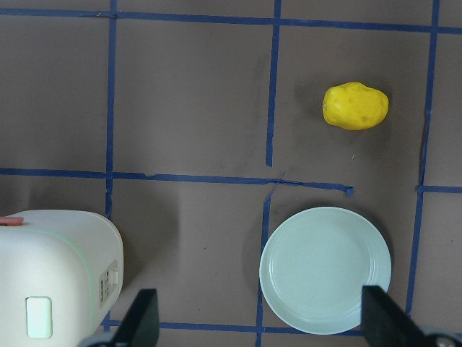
State the distance between the gripper fingertips and the pale green rectangular button at (37, 305). Measure in millimetres. Format: JSON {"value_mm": 290}
